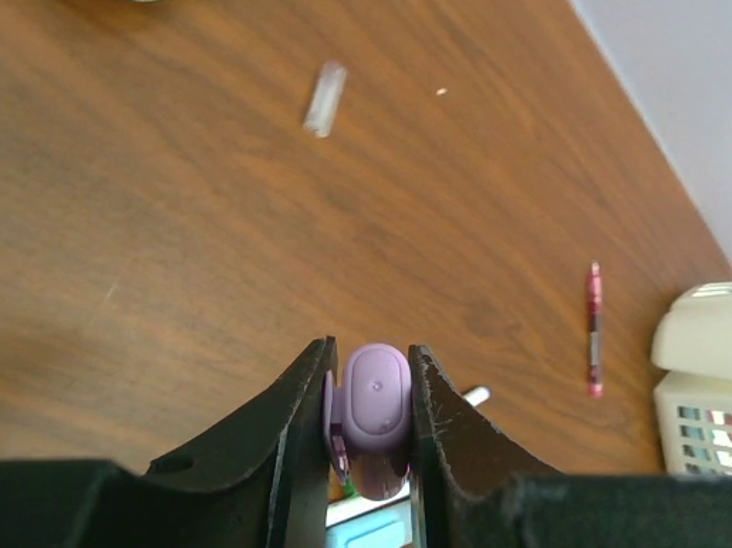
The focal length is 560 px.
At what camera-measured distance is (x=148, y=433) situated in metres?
0.240

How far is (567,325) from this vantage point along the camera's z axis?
47.7cm

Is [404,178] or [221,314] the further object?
[404,178]

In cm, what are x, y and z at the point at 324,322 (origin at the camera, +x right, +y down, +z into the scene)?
(-2.2, 2.6, 30.3)

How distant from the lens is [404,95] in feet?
1.151

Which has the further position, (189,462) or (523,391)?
(523,391)

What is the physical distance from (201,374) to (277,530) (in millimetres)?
193

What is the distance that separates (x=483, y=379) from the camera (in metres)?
0.394

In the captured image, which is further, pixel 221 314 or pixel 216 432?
pixel 221 314

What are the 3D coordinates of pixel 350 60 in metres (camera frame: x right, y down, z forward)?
(-0.009, -0.125, 0.322)

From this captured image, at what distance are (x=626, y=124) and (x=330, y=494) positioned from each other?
497 millimetres

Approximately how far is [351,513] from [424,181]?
204 millimetres

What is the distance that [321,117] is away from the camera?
304 mm

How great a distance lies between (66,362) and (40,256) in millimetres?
42

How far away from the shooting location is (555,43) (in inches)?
19.05

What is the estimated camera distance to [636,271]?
0.579 meters

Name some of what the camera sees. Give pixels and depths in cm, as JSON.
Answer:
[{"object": "red pen", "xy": [594, 328], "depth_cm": 50.2}, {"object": "lilac pen cap", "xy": [377, 395], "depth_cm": 11.3}]

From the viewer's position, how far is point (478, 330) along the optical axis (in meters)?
0.391
